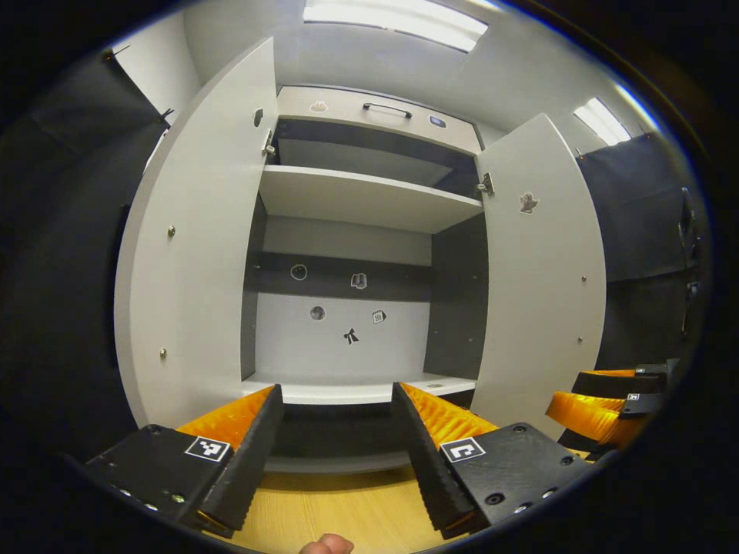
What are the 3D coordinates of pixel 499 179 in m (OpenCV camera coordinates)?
(0.255, -0.212, 0.395)

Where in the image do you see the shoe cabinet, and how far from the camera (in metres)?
(355,254), 0.593 metres

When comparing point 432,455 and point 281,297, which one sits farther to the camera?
point 281,297

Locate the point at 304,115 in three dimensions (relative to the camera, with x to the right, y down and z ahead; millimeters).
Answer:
(-107, -332, 340)

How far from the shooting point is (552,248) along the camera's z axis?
0.304 metres

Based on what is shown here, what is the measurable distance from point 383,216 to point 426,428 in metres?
0.505

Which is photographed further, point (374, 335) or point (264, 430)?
point (374, 335)

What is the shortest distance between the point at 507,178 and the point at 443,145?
15.2 centimetres

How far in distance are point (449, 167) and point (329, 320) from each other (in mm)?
512

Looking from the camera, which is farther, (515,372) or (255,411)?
(515,372)

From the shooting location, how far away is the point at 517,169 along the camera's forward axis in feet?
1.147

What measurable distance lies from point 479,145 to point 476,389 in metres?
0.600

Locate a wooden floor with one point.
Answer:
(332, 512)

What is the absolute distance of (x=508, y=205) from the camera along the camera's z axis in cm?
38.2

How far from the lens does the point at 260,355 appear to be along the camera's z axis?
1.751ft

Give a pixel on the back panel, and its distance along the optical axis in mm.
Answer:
(347, 339), 587 mm

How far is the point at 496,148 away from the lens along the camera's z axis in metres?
0.387

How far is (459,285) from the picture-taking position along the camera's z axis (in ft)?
1.761

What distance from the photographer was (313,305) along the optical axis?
0.568 metres

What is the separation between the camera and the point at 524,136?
0.321 m
